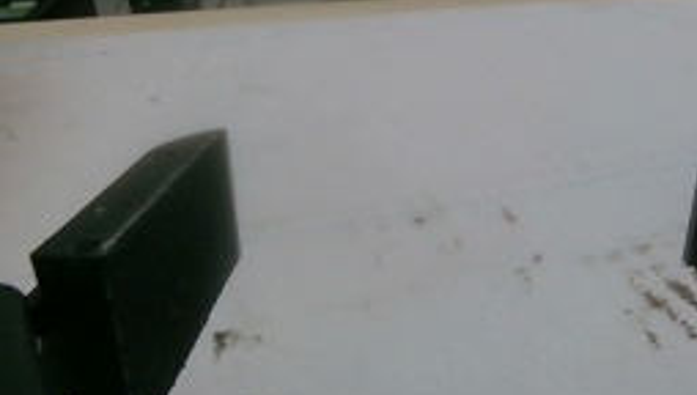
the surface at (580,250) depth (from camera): 192 millimetres
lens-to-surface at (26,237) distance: 207 millimetres
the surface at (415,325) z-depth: 171 millimetres
